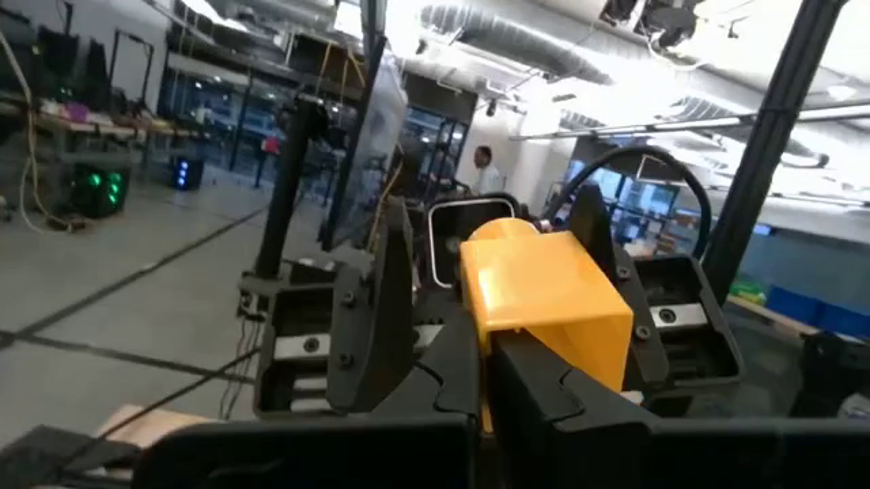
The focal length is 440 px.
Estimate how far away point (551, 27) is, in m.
3.701
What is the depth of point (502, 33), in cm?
387.6
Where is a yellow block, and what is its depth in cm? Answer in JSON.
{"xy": [538, 287], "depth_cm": 9.9}
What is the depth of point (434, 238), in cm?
22.5
